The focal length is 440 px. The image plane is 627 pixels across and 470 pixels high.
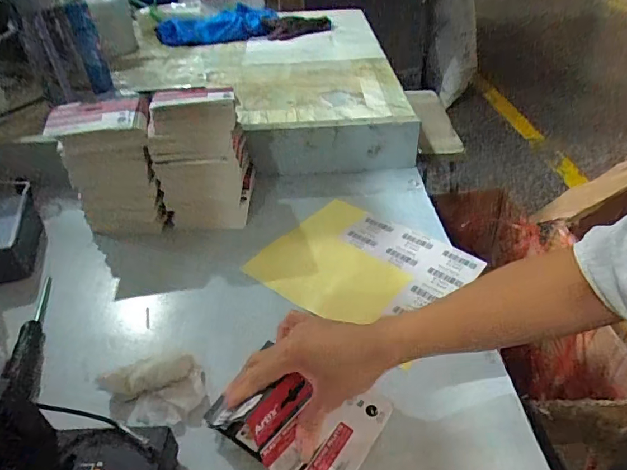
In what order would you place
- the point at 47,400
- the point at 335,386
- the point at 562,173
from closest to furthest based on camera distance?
the point at 335,386, the point at 47,400, the point at 562,173

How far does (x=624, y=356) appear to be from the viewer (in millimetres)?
536

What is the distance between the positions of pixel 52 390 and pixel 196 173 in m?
0.29

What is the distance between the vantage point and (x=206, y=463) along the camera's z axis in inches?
14.38

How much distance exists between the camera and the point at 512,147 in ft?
6.07

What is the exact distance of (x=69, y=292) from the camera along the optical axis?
53.4cm

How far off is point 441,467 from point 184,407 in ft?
0.75

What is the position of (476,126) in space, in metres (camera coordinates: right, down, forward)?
(0.656, -0.435, 1.762)

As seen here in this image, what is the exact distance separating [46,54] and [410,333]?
717 millimetres

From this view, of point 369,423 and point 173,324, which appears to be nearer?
point 369,423

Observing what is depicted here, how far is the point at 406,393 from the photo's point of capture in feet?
1.33

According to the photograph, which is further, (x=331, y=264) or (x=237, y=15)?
(x=237, y=15)

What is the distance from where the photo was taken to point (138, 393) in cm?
40.5

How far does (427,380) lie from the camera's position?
0.42m

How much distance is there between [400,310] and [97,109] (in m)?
0.46

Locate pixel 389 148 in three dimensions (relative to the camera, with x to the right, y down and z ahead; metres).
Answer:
(0.122, -0.138, 0.707)

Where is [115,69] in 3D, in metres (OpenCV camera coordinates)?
(-0.399, -0.334, 0.891)

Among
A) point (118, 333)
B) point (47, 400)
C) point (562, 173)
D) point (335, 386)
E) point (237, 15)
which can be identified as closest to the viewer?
point (335, 386)

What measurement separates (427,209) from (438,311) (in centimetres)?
30.2

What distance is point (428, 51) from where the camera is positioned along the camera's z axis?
2117 mm

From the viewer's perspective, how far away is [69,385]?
1.418 ft

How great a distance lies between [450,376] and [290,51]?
89.0 centimetres

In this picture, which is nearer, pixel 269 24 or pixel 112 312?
pixel 112 312
